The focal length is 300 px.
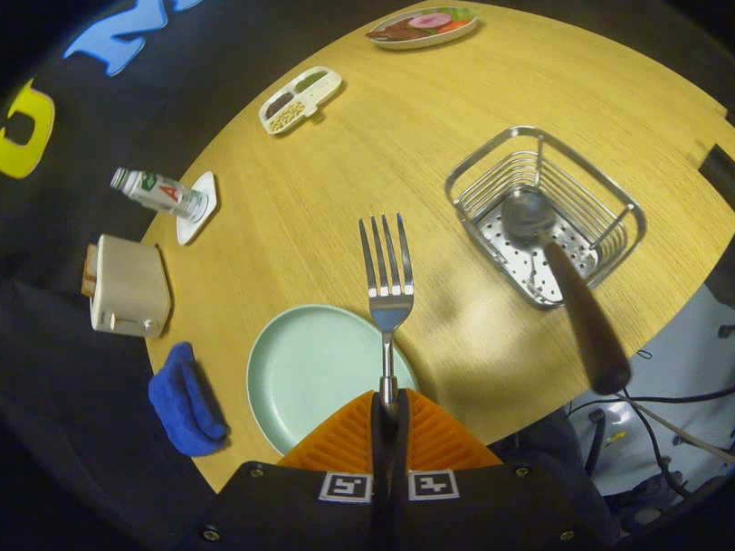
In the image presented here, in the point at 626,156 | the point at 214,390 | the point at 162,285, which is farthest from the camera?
the point at 162,285

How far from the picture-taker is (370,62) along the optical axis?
0.391 meters

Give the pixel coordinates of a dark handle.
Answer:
[566, 293]

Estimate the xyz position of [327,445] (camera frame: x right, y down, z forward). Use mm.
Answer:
(-16, 69, 89)

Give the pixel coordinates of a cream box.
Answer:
[128, 288]

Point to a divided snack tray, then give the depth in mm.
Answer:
(299, 98), 423 mm

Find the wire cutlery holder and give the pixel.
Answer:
(544, 213)

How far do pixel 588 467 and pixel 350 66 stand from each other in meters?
1.221

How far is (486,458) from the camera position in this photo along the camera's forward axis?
0.074m

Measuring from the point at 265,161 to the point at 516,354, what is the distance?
1.480 ft

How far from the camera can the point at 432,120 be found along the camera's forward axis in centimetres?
29.5

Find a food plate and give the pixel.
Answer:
[423, 26]

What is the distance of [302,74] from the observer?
464 millimetres

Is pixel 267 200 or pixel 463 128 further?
pixel 267 200

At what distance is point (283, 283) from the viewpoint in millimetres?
327

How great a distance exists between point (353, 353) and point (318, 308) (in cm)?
5.5

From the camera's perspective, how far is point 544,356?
18.2 centimetres

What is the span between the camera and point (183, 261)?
0.475 metres

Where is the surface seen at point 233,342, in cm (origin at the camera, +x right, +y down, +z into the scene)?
(-17.5, 9.8, 34.9)

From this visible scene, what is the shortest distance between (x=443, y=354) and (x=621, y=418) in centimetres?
95.5

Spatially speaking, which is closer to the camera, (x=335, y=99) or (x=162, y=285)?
(x=335, y=99)

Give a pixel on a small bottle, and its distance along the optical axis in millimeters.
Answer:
(160, 192), 376 millimeters

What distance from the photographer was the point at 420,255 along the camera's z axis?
0.840 feet
